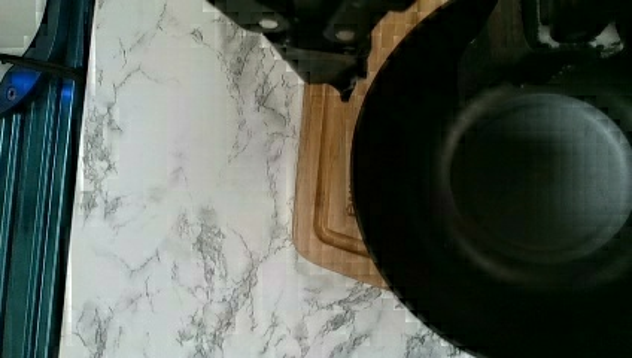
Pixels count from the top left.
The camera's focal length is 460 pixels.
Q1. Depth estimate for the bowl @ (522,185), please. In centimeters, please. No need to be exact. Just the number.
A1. 25

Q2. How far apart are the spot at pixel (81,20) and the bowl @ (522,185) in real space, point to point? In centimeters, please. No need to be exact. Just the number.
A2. 39

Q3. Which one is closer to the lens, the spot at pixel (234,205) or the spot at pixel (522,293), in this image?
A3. spot at pixel (522,293)

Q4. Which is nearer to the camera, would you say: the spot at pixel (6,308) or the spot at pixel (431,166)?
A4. spot at pixel (431,166)

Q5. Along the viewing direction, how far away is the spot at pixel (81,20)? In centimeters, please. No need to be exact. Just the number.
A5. 41

